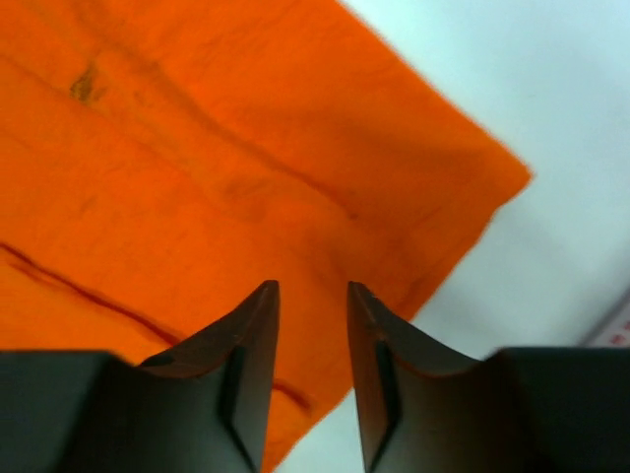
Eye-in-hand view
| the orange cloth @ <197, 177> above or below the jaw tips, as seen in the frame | above |
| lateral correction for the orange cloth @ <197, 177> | left |
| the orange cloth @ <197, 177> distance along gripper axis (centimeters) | 5.5 |
